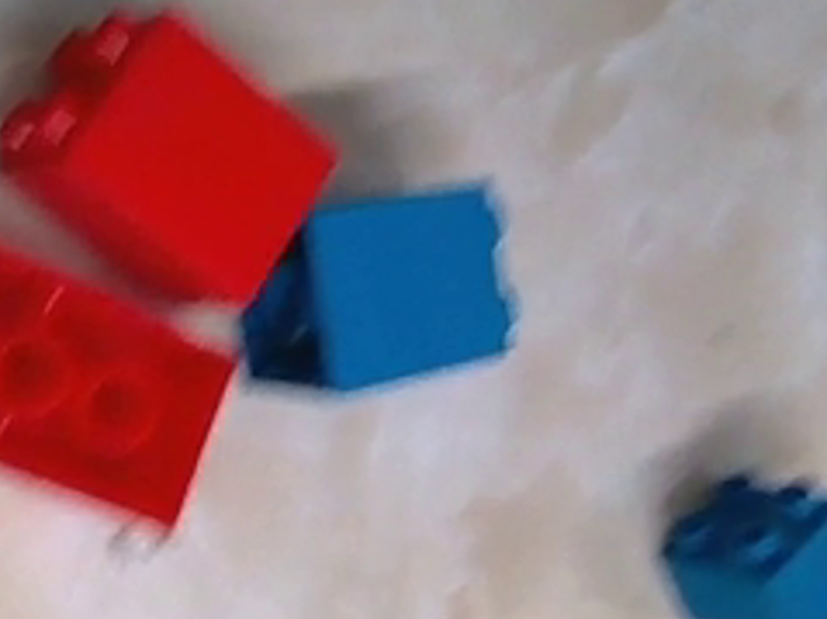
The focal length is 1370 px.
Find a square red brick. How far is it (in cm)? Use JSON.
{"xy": [167, 153], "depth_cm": 21.0}
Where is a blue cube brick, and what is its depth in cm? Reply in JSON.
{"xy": [378, 288], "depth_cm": 23.0}
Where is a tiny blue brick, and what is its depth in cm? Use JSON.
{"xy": [766, 558], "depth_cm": 28.4}
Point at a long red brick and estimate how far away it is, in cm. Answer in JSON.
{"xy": [1, 357], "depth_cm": 20.7}
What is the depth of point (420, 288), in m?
0.234
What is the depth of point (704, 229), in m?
0.314
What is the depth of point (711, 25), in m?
0.316
